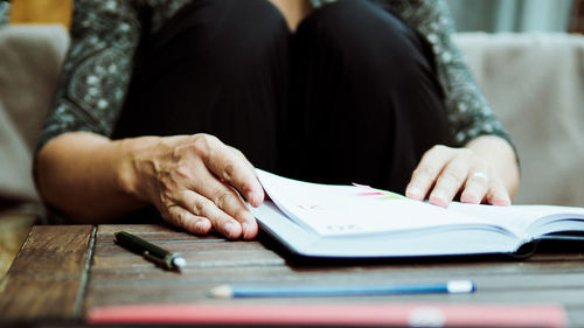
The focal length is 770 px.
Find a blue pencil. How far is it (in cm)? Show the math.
Position in the image: (339, 290)
Edges: (210, 292), (472, 287)
Apparent size = sqrt((472 - 210)**2 + (292 - 287)**2) = 262 px
Actual size ~ 17.7 cm
Distance = focal length * actual size / apparent size = 770 * 17.7 / 262 = 52.0 cm
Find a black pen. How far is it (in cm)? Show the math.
Position in the image: (150, 251)
Edges: (113, 234), (183, 265)
Apparent size = sqrt((183 - 113)**2 + (265 - 234)**2) = 77 px
Actual size ~ 5.9 cm
Distance = focal length * actual size / apparent size = 770 * 5.9 / 77 = 59.0 cm
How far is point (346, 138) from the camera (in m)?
0.832
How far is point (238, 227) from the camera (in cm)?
65.3
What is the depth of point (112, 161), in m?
0.785
